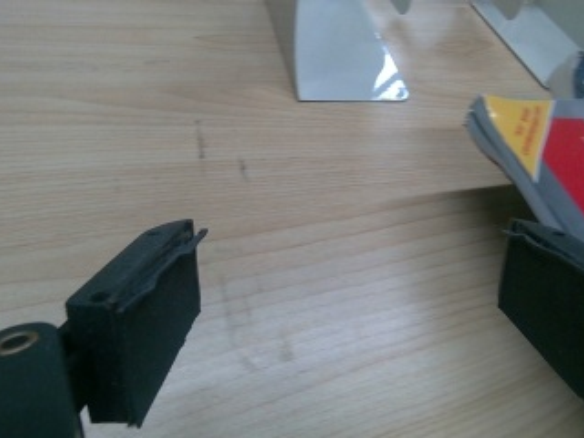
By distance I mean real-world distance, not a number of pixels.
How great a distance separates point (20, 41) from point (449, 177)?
273 millimetres

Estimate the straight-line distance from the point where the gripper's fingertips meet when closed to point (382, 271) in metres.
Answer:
0.093

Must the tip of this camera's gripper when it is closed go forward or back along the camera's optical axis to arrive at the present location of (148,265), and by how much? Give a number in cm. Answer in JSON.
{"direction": "back", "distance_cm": 3.7}

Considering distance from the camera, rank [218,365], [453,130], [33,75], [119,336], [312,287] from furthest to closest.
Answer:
[453,130] > [33,75] > [312,287] > [218,365] > [119,336]

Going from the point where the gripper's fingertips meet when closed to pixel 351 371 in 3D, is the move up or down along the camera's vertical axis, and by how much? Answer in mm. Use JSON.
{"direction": "down", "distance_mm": 58}

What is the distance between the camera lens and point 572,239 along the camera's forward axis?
81 millimetres

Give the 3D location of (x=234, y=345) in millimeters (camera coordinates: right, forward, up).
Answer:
(-24, 168, -53)

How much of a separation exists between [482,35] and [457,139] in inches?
6.01

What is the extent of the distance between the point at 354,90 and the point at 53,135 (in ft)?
0.603

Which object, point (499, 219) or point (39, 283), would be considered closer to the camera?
point (39, 283)

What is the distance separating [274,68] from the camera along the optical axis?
0.888ft

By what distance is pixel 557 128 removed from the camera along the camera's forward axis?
18.8 centimetres

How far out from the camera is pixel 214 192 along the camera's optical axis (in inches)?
8.18

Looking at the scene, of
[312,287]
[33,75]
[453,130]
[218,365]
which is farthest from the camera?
[453,130]

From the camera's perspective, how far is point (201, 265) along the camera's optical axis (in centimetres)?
18.5

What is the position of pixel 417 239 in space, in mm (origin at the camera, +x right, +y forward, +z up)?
(68, 213, -11)

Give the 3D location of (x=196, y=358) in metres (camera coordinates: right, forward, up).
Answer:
(-0.039, 0.163, -0.057)

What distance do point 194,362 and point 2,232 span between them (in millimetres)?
102

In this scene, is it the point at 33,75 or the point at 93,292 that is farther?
the point at 33,75

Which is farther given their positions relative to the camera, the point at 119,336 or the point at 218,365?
the point at 218,365

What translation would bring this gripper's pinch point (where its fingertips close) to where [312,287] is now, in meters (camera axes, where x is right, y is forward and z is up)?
(-0.005, 0.075, -0.025)

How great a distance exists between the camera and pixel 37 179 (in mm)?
194

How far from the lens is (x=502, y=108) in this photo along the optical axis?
0.603ft

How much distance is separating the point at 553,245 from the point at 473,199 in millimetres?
169

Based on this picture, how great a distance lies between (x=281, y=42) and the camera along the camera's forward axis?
0.284 m

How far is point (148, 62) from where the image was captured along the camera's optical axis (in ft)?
0.828

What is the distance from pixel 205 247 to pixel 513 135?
153mm
